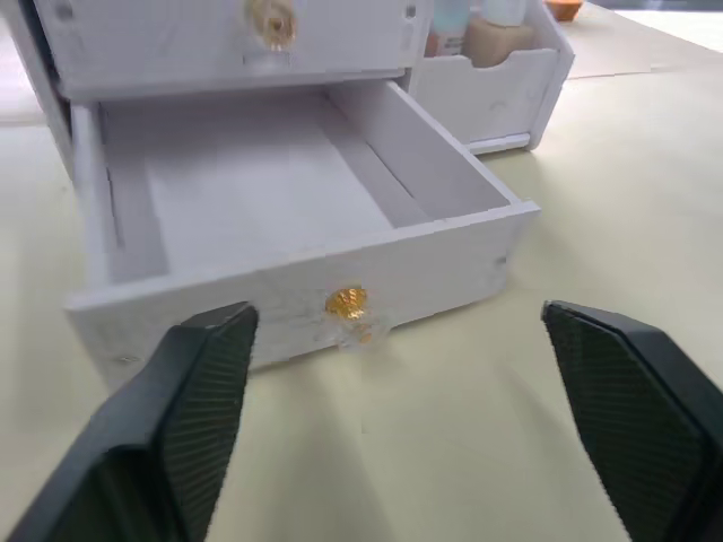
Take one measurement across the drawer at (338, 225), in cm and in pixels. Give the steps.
Physical span: about 14.3 cm
Edges: (88, 247), (537, 208)
Span in the image = sqrt((537 - 88)^2 + (247 - 208)^2) = 451 px
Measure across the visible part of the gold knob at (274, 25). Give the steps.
Physical span: about 1.6 cm
Edges: (253, 25), (295, 25)
Span in the image = 295 - 253 = 42 px
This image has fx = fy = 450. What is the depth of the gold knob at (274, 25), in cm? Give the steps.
Distance from the camera = focal length * physical span / span in the image = 450 * 1.6 / 42 = 17.1 cm
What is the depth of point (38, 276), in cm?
19.1
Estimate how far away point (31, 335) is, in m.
0.169
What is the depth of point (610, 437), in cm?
7.7
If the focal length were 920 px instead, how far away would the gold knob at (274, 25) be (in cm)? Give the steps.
Distance from the camera = focal length * physical span / span in the image = 920 * 1.6 / 42 = 35.0 cm
